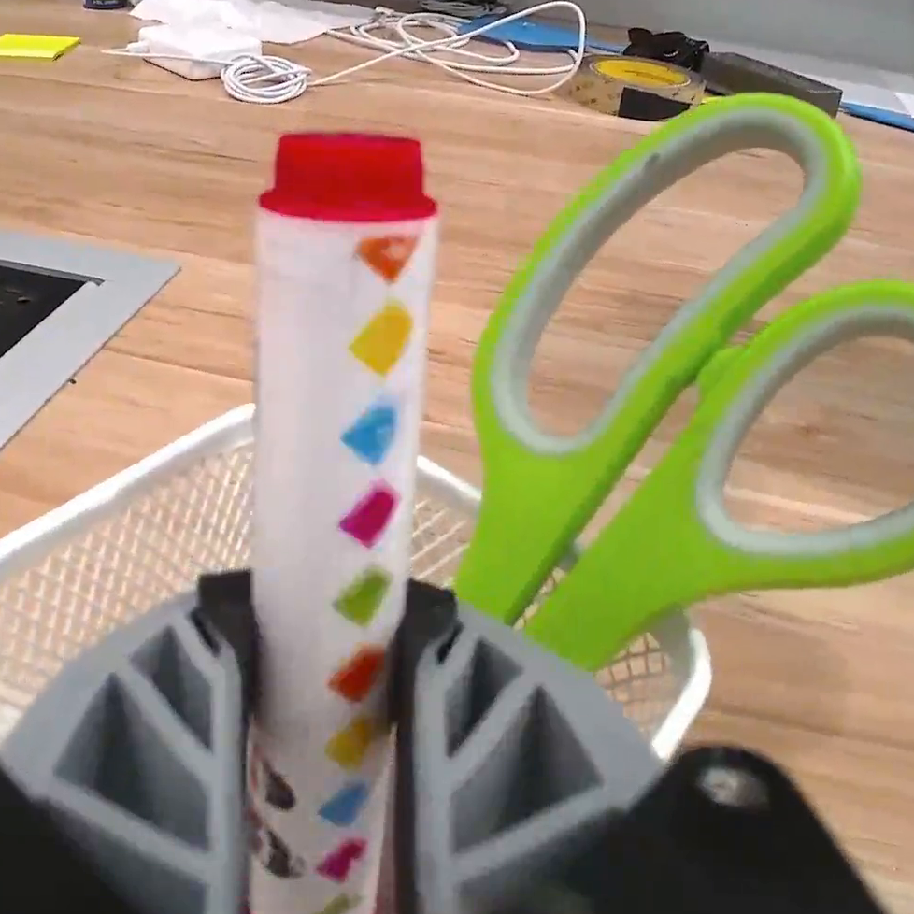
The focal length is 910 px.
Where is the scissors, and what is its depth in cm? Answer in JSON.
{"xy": [827, 558], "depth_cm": 12.0}
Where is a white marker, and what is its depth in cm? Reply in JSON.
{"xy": [339, 465], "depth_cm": 9.2}
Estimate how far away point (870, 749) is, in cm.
24.0
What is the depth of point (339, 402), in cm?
9.0
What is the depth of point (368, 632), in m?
0.100
